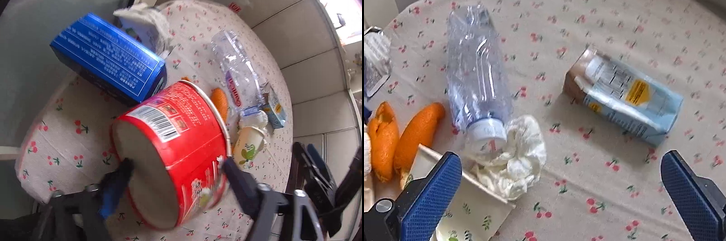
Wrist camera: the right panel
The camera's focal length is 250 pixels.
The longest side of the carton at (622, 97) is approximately 118 mm.
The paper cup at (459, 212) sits 158 mm from the camera.
